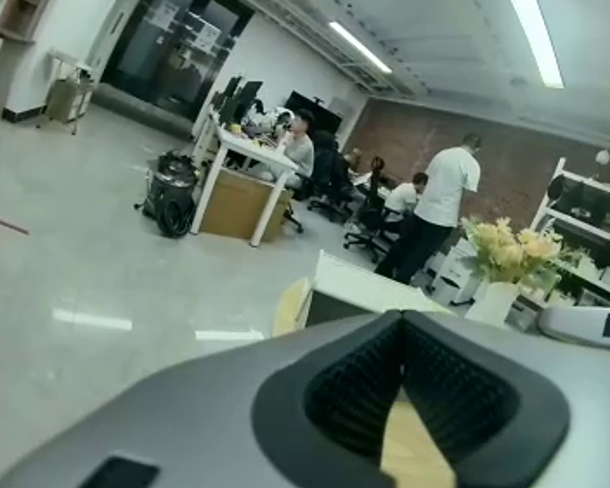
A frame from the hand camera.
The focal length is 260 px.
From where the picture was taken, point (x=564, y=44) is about 3.4 ft away.
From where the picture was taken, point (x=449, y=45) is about 7.4 ft away.
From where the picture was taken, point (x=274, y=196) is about 6.8 ft away.
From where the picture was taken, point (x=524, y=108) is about 7.5 ft away.
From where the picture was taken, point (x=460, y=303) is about 8.9 ft away.
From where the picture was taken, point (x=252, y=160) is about 9.7 ft away.
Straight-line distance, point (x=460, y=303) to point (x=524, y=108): 9.1 ft.
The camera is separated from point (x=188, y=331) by 4.1 ft.
